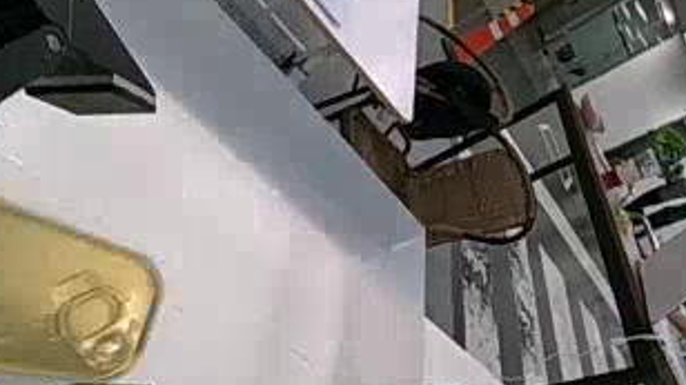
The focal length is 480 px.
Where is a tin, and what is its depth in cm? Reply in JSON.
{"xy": [65, 294], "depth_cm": 23.5}
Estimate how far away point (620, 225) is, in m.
1.37
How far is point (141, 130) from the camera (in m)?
0.33
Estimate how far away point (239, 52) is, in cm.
32.8
